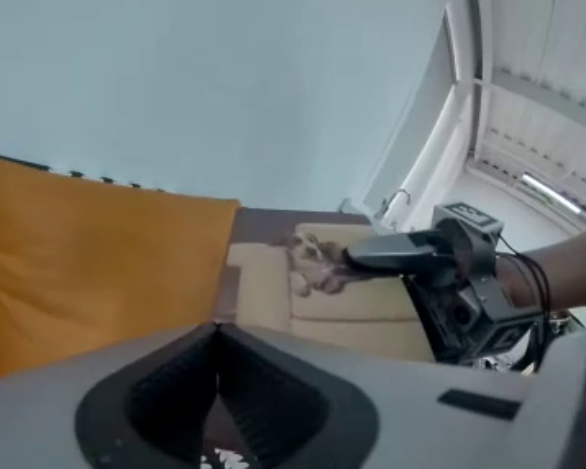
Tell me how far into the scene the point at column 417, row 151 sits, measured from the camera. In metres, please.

roughly 1.93 m

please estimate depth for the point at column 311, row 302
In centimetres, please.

roughly 19 cm

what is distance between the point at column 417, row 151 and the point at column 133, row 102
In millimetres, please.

roughly 2067 mm

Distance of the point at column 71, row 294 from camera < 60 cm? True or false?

true

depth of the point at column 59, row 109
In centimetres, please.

roughly 27 cm

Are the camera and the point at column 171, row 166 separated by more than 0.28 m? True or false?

true

